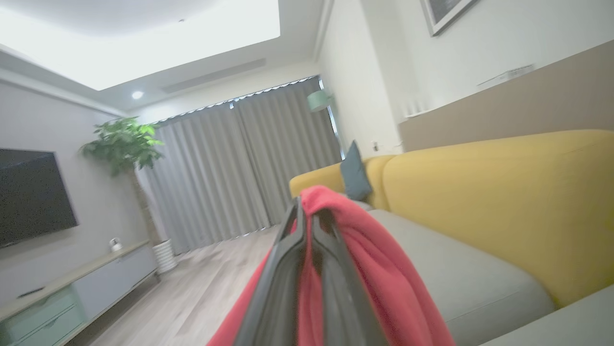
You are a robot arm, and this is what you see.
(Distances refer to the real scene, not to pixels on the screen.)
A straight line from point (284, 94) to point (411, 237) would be 3.25m long.
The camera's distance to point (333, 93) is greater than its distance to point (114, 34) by 1.20m.
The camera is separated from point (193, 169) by 3.61m.
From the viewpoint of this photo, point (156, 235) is 2.97m away.
